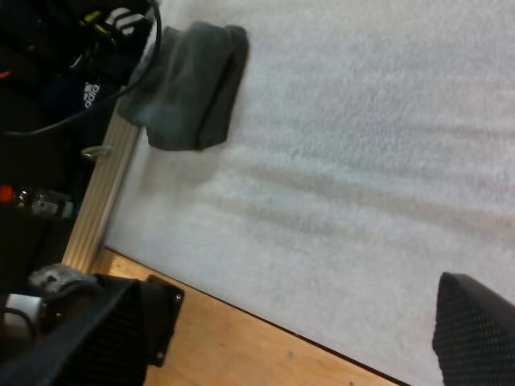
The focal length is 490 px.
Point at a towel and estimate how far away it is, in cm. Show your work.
Pixel: (194, 84)
Edges: (165, 149), (199, 22)
Size in the image = sqrt((199 - 165)^2 + (149 - 22)^2) = 131 px
Real size ≈ 18.5 cm
Depth = focal length * real size / size in the image = 490 * 18.5 / 131 = 69.2 cm
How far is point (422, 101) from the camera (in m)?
0.439
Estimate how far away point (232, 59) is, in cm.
64.8
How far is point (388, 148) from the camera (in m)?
0.453
